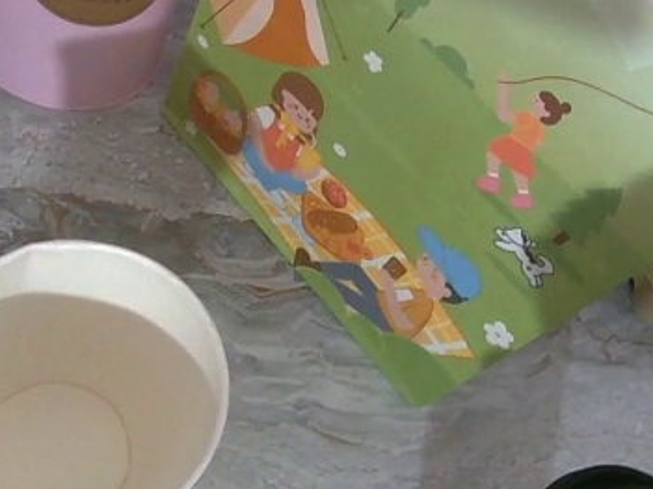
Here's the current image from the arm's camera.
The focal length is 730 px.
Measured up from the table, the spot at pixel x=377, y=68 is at 5 in.
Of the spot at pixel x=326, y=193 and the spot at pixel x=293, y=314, the spot at pixel x=326, y=193 is higher.
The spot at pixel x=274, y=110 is 3 in above the table.
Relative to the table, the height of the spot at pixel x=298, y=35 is 5 in.
